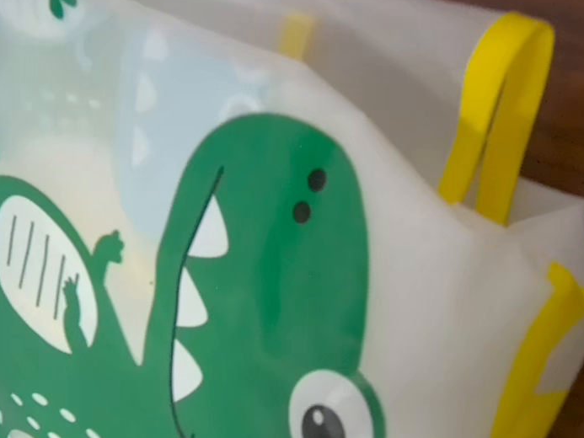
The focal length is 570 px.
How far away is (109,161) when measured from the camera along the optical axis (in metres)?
0.159

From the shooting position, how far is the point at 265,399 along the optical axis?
120 millimetres

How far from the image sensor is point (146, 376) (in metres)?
0.151

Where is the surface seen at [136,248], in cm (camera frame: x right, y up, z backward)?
(-4.1, -0.8, -15.2)

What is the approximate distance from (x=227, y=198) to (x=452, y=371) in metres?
0.060

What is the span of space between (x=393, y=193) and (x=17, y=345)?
0.532 feet

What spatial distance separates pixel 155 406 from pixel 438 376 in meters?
0.085

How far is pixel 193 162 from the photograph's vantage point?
0.135m

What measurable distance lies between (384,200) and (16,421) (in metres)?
0.179

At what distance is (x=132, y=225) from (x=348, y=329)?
0.073m

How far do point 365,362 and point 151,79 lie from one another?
8.5cm

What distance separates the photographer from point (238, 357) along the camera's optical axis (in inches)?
4.94

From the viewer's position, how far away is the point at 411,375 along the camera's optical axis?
3.80 inches

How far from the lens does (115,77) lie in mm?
155

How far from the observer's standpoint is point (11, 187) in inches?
7.74

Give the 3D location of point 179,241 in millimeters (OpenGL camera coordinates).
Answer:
(-27, -6, -139)

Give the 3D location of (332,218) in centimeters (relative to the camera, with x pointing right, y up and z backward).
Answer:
(0.8, -0.1, -10.9)

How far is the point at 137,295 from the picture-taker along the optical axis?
15.2 centimetres
